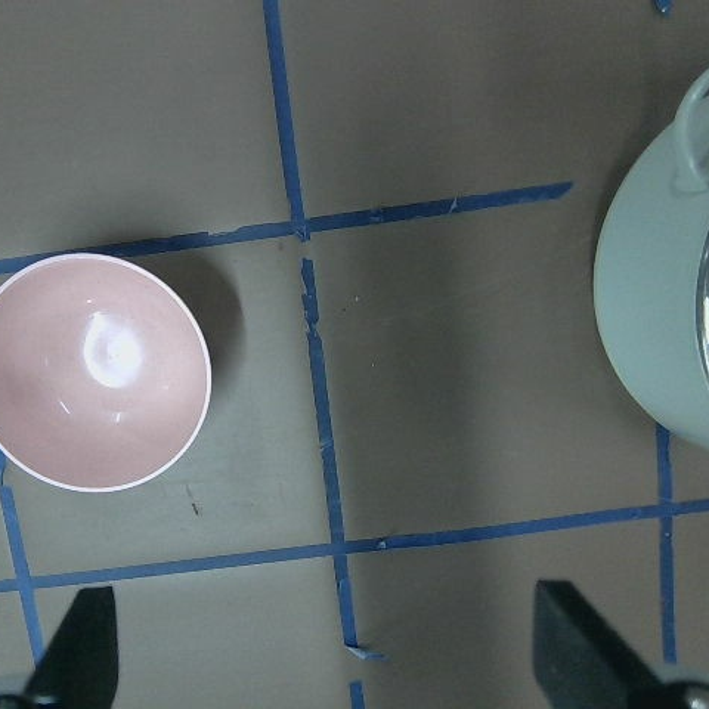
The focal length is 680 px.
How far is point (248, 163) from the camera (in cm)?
45.8
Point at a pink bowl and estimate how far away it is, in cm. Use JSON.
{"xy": [90, 362], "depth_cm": 47.6}
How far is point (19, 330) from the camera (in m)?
0.446
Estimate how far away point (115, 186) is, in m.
0.462
